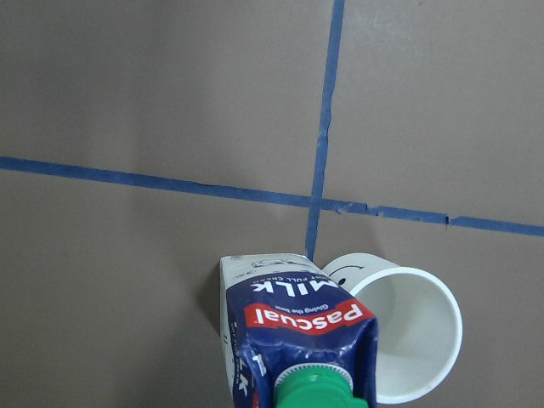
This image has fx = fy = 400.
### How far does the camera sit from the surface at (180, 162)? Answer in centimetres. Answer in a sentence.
The camera sees the surface at (180, 162) at a depth of 32.8cm.

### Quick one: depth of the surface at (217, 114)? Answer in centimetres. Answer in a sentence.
The distance from the camera to the surface at (217, 114) is 33.0cm.

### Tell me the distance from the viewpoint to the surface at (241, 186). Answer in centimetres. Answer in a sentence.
The surface at (241, 186) has a depth from the camera of 33.6cm.

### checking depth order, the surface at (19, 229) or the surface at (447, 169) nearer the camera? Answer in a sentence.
When the surface at (19, 229) and the surface at (447, 169) are compared by distance to the camera, the closer is the surface at (19, 229).

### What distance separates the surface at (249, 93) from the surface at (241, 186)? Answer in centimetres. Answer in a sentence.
A straight line from the surface at (249, 93) to the surface at (241, 186) would be 7.8cm long.

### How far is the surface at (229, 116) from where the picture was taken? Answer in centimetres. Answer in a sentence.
Looking through the camera, the surface at (229, 116) is about 33.1cm away.

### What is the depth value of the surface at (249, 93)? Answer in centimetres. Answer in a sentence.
The depth at the surface at (249, 93) is 33.3cm.

